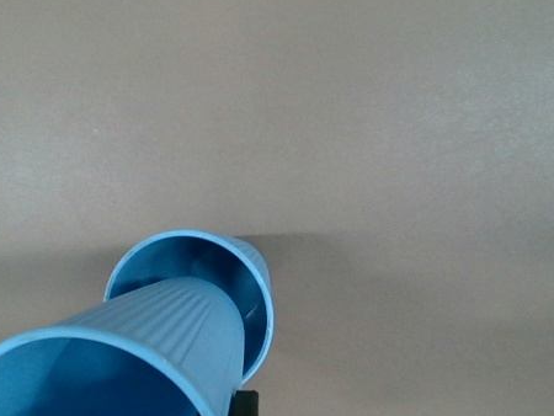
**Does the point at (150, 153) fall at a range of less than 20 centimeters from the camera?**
No

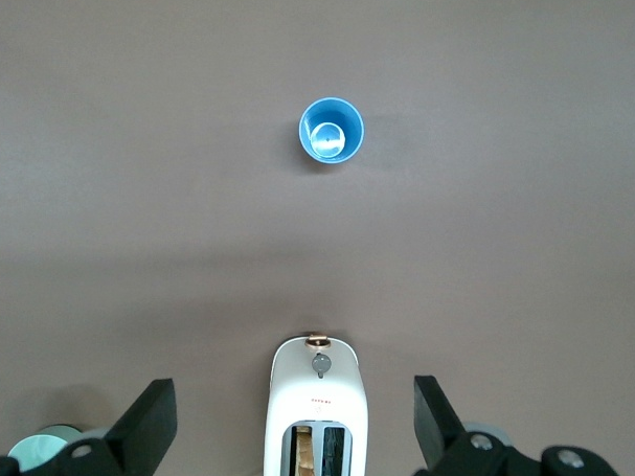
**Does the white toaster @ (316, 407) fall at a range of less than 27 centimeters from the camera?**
No

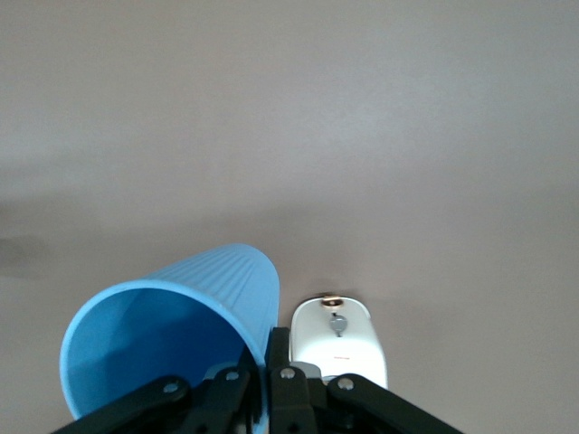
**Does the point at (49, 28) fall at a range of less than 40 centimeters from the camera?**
No

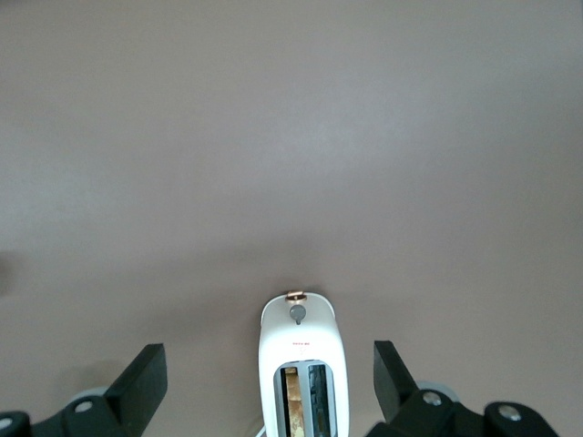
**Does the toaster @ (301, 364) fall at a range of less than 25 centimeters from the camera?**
No

